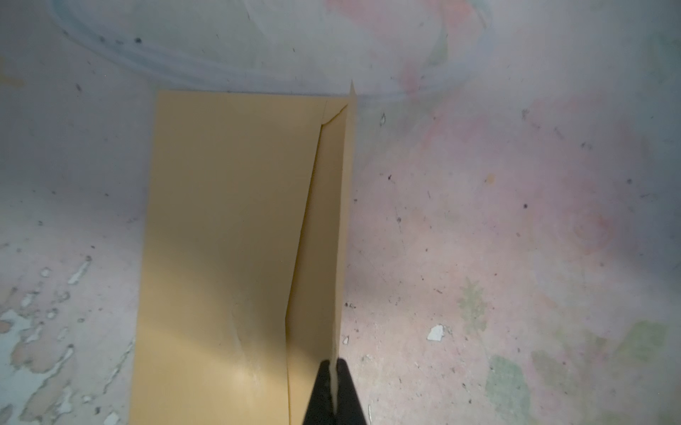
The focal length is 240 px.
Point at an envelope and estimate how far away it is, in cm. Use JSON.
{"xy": [252, 173], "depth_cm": 14.3}
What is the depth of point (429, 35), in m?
0.17
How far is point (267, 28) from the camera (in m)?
0.15
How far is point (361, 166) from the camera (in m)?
0.15
